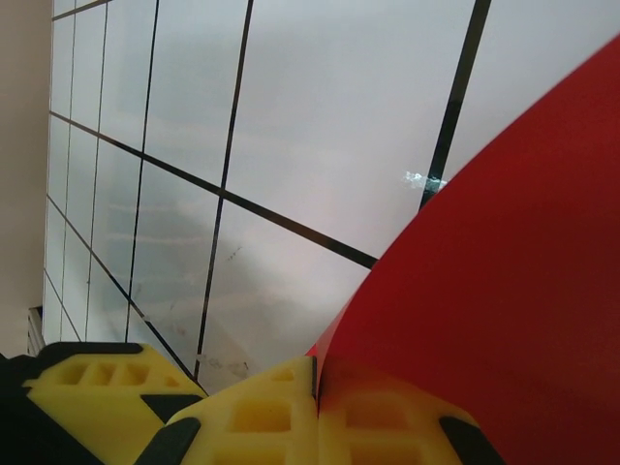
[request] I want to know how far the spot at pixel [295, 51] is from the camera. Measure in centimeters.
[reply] 13.5 centimeters.
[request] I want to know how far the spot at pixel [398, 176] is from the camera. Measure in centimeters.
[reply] 10.6 centimeters.
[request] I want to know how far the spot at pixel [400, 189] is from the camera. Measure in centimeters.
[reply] 10.5 centimeters.
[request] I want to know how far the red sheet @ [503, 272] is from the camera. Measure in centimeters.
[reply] 7.4 centimeters.
